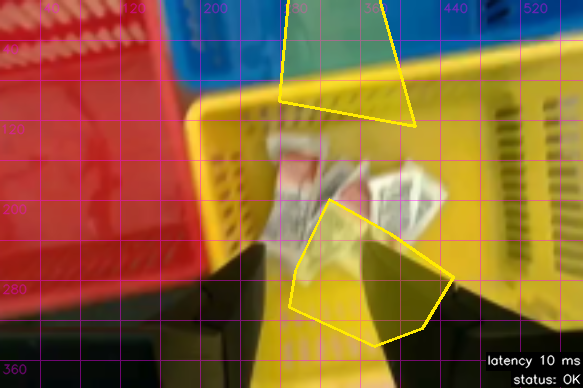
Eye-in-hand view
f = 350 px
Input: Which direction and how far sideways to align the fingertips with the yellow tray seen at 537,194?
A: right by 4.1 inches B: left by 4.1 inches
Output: A
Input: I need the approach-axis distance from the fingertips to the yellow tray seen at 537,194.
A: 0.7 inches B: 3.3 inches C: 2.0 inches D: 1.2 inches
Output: C
